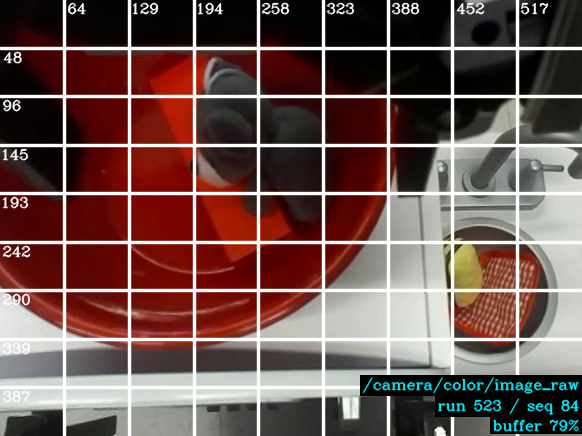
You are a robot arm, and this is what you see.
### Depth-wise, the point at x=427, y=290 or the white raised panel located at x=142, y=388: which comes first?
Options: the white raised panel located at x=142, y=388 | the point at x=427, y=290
the white raised panel located at x=142, y=388

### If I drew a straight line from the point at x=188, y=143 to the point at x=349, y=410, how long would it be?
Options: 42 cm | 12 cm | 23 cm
23 cm

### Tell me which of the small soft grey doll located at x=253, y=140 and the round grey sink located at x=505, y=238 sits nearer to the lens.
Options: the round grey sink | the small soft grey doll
the small soft grey doll

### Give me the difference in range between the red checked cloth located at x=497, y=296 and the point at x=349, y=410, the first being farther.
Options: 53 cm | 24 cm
24 cm

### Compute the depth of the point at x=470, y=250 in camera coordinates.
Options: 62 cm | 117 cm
62 cm

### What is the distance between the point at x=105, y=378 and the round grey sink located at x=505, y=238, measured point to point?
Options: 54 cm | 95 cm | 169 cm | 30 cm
54 cm

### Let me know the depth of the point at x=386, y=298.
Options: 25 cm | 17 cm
25 cm

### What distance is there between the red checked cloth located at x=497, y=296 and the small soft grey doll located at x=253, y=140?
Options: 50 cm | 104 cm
50 cm

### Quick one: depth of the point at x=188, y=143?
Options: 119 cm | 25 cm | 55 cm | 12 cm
25 cm

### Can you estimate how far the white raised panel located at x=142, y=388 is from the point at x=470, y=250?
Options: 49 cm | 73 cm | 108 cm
49 cm

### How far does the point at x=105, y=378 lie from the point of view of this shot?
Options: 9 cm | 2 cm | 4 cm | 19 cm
19 cm

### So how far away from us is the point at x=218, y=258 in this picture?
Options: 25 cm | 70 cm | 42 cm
25 cm

